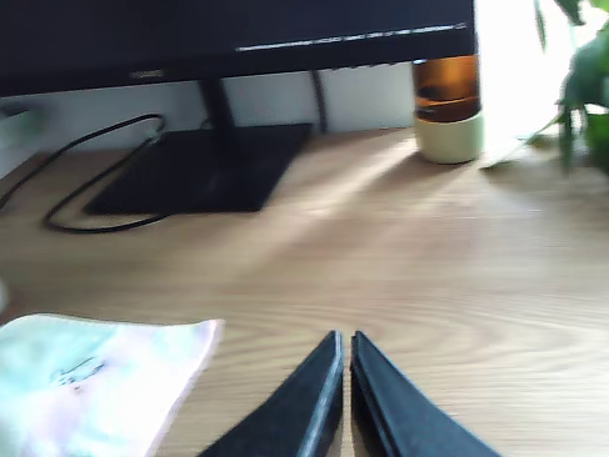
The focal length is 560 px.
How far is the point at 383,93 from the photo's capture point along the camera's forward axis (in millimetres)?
580

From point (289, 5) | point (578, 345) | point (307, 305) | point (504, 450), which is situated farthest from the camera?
point (289, 5)

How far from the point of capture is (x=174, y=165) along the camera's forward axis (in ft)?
1.910

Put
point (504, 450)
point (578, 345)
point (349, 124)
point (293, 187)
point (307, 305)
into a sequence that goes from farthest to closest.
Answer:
point (349, 124)
point (293, 187)
point (307, 305)
point (578, 345)
point (504, 450)

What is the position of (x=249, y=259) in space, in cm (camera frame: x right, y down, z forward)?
(-4.1, 2.3, 42.2)

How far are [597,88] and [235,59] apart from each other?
279 mm

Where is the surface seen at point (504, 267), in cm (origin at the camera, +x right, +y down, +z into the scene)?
(12.7, 2.5, 35.4)

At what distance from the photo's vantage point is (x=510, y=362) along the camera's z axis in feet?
0.943

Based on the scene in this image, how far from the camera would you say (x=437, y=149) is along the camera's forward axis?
1.608 feet

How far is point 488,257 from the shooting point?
1.203ft

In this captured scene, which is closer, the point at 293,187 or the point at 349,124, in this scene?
the point at 293,187

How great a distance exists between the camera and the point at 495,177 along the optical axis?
1.495 feet

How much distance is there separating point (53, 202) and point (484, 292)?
1.428ft

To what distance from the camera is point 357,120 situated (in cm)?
60.4

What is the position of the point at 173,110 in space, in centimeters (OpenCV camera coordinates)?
(-14.7, -13.2, 64.6)

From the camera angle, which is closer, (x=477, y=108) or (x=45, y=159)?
(x=477, y=108)

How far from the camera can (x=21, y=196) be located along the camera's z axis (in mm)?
610

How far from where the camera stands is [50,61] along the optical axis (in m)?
0.518

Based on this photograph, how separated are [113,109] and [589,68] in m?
0.499

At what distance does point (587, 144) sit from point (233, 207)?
0.288 m

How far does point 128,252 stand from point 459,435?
41.4 cm

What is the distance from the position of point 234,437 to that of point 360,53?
0.389 meters

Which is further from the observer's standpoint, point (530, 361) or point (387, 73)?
point (387, 73)
